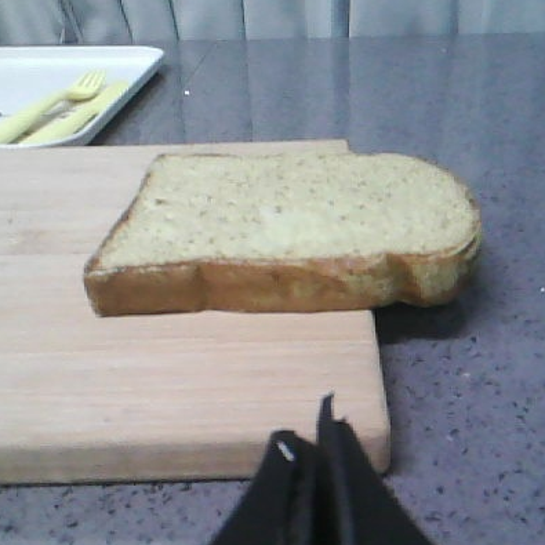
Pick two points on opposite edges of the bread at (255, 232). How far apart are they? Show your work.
True size ~ 14.0 cm
Edge pixels: (107, 235), (479, 228)
Apparent size = sqrt((479 - 107)**2 + (235 - 228)**2) = 372 px
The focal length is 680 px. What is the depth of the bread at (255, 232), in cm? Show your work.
Depth = focal length * true size / apparent size = 680 * 14.0 / 372 = 25.6 cm
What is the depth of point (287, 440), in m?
0.11
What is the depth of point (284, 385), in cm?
20.8
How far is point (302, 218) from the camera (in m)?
0.26
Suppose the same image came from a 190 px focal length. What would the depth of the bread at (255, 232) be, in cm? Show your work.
Depth = focal length * true size / apparent size = 190 * 14.0 / 372 = 7.2 cm
